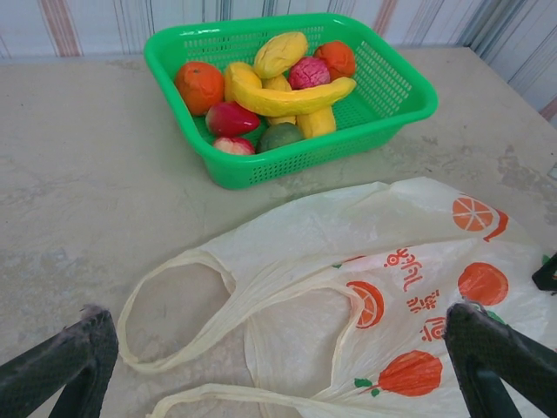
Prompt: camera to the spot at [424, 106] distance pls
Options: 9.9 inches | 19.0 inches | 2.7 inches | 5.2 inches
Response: 19.0 inches

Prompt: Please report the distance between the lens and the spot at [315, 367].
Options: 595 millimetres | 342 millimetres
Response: 342 millimetres

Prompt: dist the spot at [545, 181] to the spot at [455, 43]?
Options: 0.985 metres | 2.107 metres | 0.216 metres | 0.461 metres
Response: 0.461 metres

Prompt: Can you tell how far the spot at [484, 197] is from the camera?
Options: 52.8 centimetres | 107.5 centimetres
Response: 52.8 centimetres

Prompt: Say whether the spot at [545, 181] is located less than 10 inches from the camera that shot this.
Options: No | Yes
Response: No

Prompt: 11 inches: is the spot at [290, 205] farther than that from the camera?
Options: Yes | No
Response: Yes

